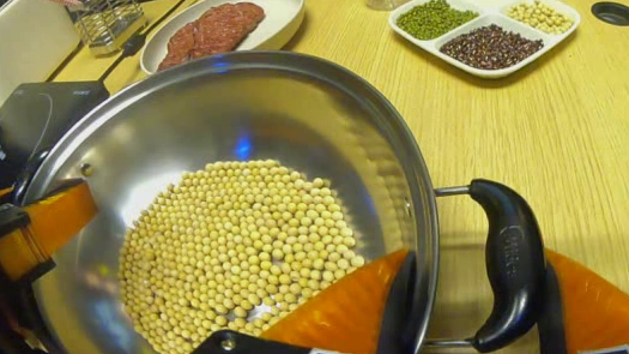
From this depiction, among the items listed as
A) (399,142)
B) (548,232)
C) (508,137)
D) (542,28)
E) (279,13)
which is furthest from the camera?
(279,13)

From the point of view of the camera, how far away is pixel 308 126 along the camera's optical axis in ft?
0.747

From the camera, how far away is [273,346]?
8.4 cm

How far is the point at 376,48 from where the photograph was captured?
13.86 inches

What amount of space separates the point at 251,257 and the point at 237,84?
0.120 meters

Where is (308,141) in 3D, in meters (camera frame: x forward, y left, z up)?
(0.232, 0.004, 0.024)

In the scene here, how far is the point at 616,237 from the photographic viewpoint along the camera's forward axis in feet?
0.543

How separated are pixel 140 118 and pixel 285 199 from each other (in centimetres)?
13.0

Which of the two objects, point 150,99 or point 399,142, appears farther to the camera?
point 150,99

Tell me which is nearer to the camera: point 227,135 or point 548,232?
point 548,232

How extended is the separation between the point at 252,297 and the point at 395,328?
0.123 metres

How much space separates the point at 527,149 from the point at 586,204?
2.40 inches

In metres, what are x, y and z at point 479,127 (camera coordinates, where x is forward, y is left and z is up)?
(0.251, -0.116, 0.038)

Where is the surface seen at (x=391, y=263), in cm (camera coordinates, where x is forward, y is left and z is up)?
(13.3, -2.5, -3.5)

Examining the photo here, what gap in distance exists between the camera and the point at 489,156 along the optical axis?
233mm

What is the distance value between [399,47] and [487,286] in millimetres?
262

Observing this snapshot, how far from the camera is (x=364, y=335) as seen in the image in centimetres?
9.5

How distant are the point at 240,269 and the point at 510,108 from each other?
22.6 cm

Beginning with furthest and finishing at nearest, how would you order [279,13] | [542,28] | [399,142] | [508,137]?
[279,13], [542,28], [508,137], [399,142]

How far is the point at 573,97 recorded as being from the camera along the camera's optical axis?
23.7 cm

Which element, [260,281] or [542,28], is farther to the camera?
[542,28]

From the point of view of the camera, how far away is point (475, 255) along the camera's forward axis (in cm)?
19.7

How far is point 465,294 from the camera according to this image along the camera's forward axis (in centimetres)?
18.6
